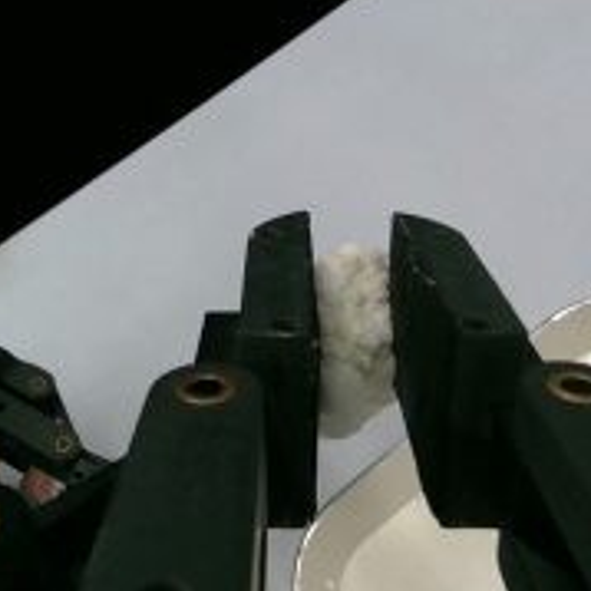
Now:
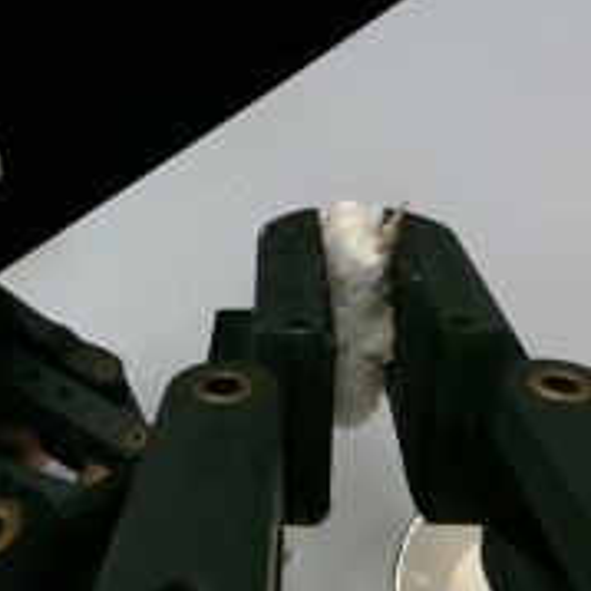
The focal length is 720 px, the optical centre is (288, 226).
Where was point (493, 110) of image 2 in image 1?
[402, 136]
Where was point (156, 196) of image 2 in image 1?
[94, 208]
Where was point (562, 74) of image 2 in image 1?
[463, 103]
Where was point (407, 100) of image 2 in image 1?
[327, 121]
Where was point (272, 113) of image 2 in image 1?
[203, 127]
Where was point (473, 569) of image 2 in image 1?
[362, 564]
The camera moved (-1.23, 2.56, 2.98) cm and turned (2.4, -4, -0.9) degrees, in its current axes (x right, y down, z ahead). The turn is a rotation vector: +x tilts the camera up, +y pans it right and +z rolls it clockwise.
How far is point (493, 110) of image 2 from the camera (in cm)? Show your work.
In image 1: (402, 136)
Lens distortion: small
With the camera's turn undone = (402, 136) rotated by (-2.4, 4, 0.9) degrees = (455, 168)
Disparity in y = 168 - 110 = 58 px
Pixels from centre = 168 - 226 = -58 px
Depth = (focal length * move down - pixels from centre * move ahead) / disparity = (720 * 2.56 - (-58) * 2.98) / 58 = (1843.2 - (-172.84)) / 58 = 2016.04 / 58 = 34.8 cm
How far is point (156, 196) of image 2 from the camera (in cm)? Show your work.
In image 1: (94, 208)
Lens distortion: small
With the camera's turn undone = (94, 208) rotated by (-2.4, 4, 0.9) degrees = (147, 236)
Disparity in y = 236 - 196 = 40 px
Pixels from centre = 236 - 226 = 10 px
Depth = (focal length * move down - pixels from centre * move ahead) / disparity = (720 * 2.56 - 10 * 2.98) / 40 = (1843.2 - 29.8) / 40 = 1813.4 / 40 = 45.3 cm
